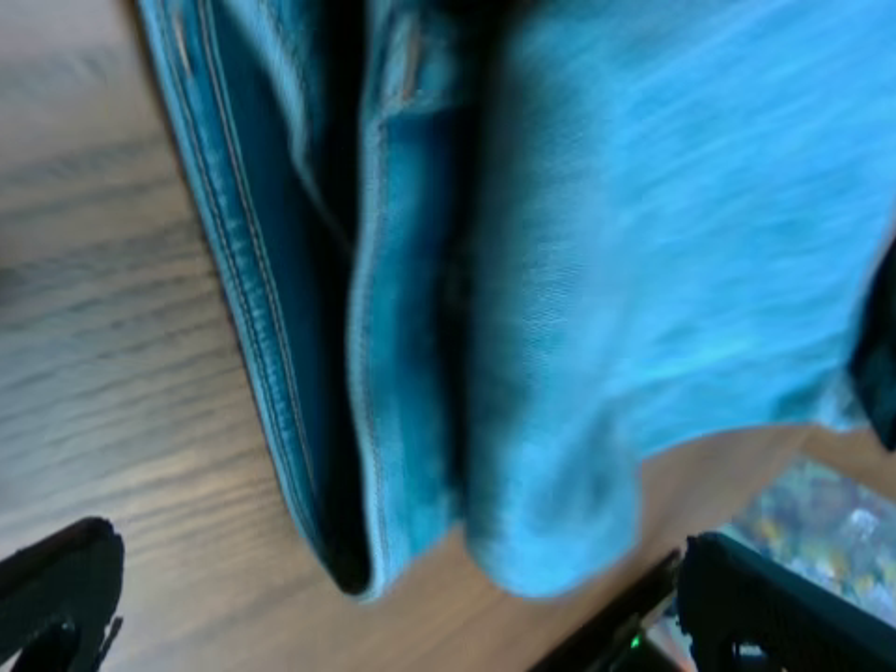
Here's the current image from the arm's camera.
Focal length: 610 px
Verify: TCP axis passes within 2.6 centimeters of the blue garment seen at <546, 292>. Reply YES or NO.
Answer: NO
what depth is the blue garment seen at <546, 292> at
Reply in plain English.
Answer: The range from the camera to the blue garment seen at <546, 292> is 12.1 centimeters.
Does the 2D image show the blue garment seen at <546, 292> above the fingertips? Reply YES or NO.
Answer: YES.
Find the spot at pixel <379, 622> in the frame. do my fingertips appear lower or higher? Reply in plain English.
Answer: In the frame, the fingertips appear higher than the spot at pixel <379, 622>.
